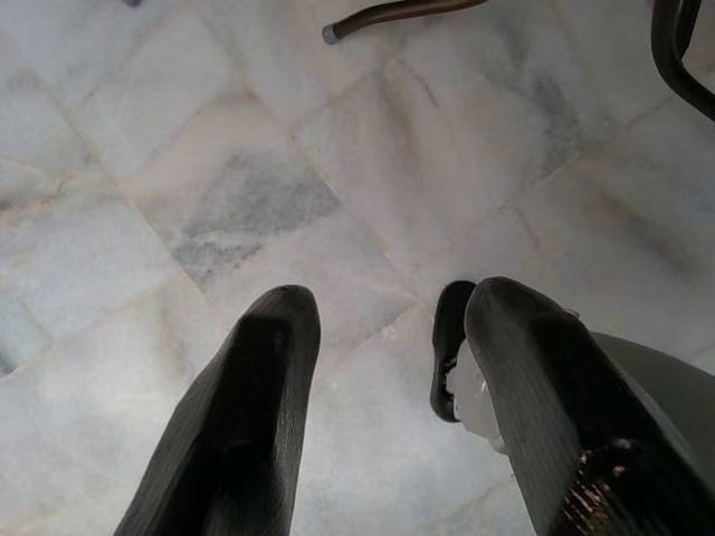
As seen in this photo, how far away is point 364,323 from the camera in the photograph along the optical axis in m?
0.653

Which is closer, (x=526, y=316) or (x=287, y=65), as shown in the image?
(x=526, y=316)

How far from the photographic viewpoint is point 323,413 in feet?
2.139

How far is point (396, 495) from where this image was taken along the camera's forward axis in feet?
2.113

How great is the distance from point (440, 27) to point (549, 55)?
0.163 metres

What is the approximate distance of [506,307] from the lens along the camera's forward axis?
0.085 meters

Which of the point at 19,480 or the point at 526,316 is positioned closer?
the point at 526,316

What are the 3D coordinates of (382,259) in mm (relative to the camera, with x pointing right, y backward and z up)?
(30, -655, 12)

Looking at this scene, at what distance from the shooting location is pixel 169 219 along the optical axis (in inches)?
26.60

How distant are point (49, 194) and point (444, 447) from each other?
699mm

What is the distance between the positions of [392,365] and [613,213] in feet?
1.249

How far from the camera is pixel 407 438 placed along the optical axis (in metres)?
0.645

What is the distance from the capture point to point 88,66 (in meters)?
0.690

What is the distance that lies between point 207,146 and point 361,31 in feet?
0.938

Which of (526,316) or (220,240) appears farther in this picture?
(220,240)

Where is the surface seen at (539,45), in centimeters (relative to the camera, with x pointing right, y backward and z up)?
(25.8, -65.6, 32.5)

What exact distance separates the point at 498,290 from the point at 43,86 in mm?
844

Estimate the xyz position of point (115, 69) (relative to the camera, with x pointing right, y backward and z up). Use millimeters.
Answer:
(-377, -688, 304)

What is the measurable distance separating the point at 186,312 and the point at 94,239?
18.1 cm

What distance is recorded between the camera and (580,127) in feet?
2.123

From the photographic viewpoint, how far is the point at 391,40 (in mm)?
666
